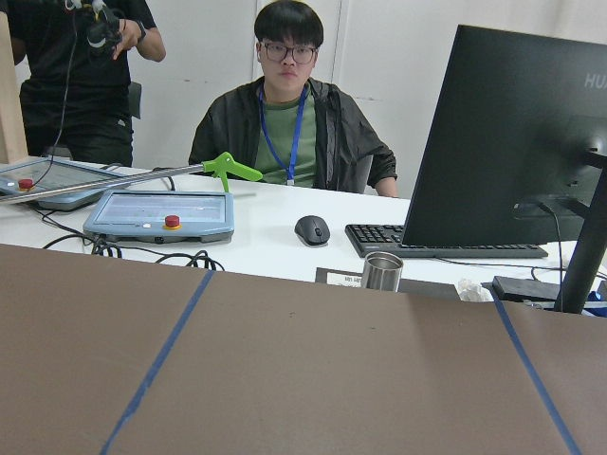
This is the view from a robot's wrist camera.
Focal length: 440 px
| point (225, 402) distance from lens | 40 cm |
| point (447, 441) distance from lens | 39 cm |
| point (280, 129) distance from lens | 133 cm |
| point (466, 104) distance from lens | 58 cm |
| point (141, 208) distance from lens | 97 cm |
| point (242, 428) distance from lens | 38 cm |
